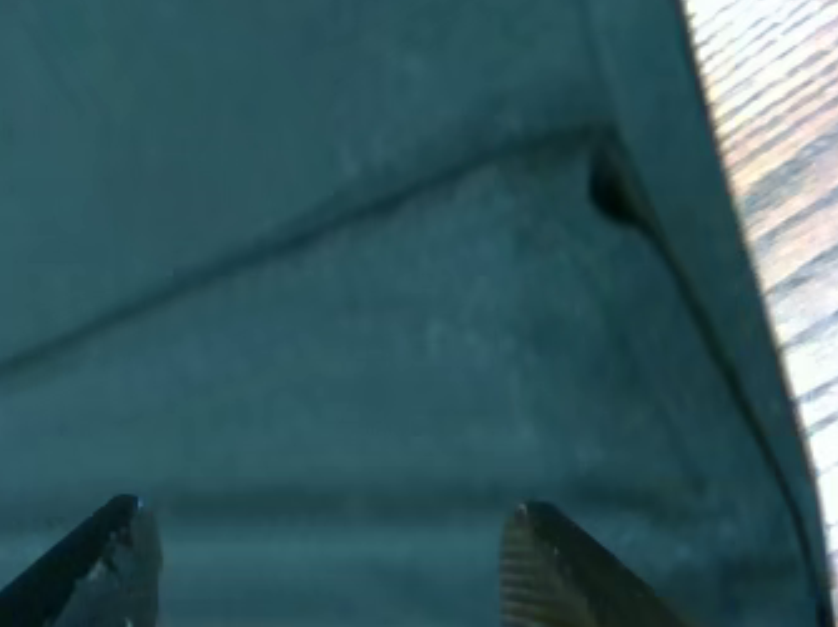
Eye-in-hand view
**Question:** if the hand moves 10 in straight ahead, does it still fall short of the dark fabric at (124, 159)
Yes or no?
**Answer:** No

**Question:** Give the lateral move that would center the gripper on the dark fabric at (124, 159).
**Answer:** My estimate is 61 mm left.

